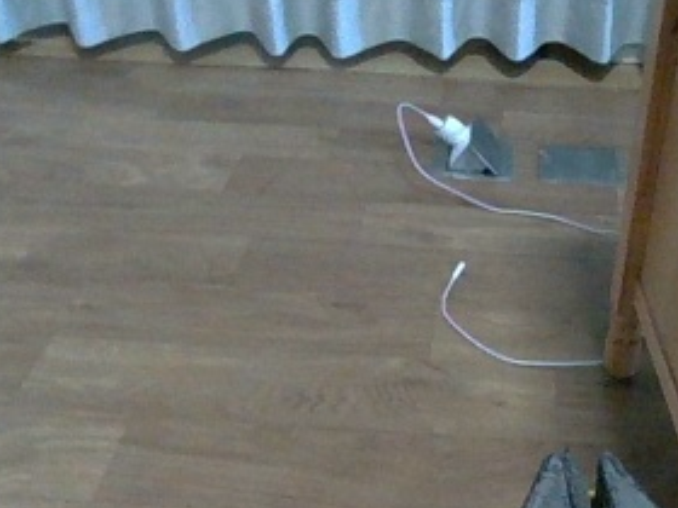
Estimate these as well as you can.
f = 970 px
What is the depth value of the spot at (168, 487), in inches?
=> Approximately 35.0 in.
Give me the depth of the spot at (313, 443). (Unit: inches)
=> Approximately 36.5 in.
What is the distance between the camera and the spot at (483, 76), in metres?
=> Approximately 1.722 m.
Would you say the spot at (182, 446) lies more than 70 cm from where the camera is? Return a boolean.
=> True
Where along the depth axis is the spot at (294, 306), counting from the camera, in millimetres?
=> Approximately 1124 mm.
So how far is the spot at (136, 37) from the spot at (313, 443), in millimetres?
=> Approximately 1117 mm.
